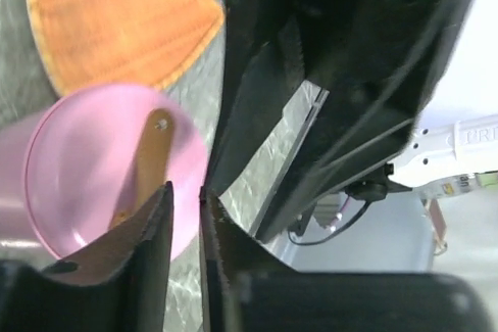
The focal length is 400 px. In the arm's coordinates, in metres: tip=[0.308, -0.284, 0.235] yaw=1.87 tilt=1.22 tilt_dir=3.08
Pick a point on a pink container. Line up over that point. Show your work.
Pink container: at (47, 181)
Spot straight below the gripper: (98, 201)
Gap right in the image ≈ -0.024 m
Gap up in the image ≈ 0.008 m
Image right, in the arm's axes = (cos(yaw), sin(yaw)) = (cos(1.87), sin(1.87)) = (-0.295, 0.956)
Image up, in the arm's axes = (-sin(yaw), cos(yaw)) = (-0.956, -0.295)
Move = gap right * image right + gap up * image up = -0.024 * (-0.295, 0.956) + 0.008 * (-0.956, -0.295) = (-0.001, -0.025) m
Target = tip + move = (0.308, -0.284) + (-0.001, -0.025) = (0.307, -0.309) m
Distance to move = sqrt((-0.001)^2 + (-0.025)^2) = 0.025 m
Lined up to begin with (within 0.02 m)? 0.025 >= 0.02, so no
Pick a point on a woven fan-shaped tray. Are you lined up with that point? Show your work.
Woven fan-shaped tray: at (122, 11)
Spot straight below the gripper: (98, 201)
Gap right in the image ≈ 0.095 m
Gap up in the image ≈ 0.201 m
Image right, in the arm's axes = (cos(yaw), sin(yaw)) = (cos(1.87), sin(1.87)) = (-0.295, 0.956)
Image up, in the arm's axes = (-sin(yaw), cos(yaw)) = (-0.956, -0.295)
Move = gap right * image right + gap up * image up = 0.095 * (-0.295, 0.956) + 0.201 * (-0.956, -0.295) = (-0.220, 0.032) m
Target = tip + move = (0.308, -0.284) + (-0.220, 0.032) = (0.088, -0.252) m
Distance to move = sqrt((-0.220)^2 + 0.032^2) = 0.222 m
Lined up (within 0.02 m)? 0.222 >= 0.02, so no
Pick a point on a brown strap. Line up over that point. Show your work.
Brown strap: at (154, 147)
Spot straight below the gripper: (98, 201)
Gap right in the image ≈ 0.029 m
Gap up in the image ≈ 0.031 m
Image right, in the arm's axes = (cos(yaw), sin(yaw)) = (cos(1.87), sin(1.87)) = (-0.295, 0.956)
Image up, in the arm's axes = (-sin(yaw), cos(yaw)) = (-0.956, -0.295)
Move = gap right * image right + gap up * image up = 0.029 * (-0.295, 0.956) + 0.031 * (-0.956, -0.295) = (-0.038, 0.019) m
Target = tip + move = (0.308, -0.284) + (-0.038, 0.019) = (0.270, -0.265) m
Distance to move = sqrt((-0.038)^2 + 0.019^2) = 0.042 m
Lined up to begin with (within 0.02 m)? 0.042 >= 0.02, so no
